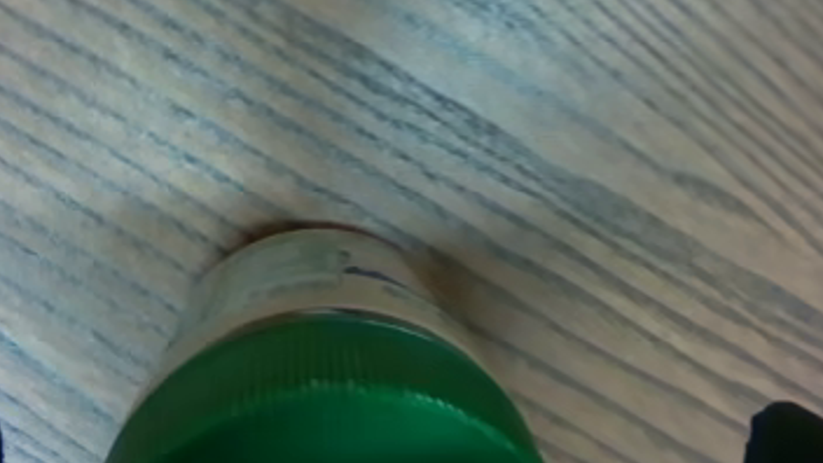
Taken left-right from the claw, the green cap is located 6 mm left.
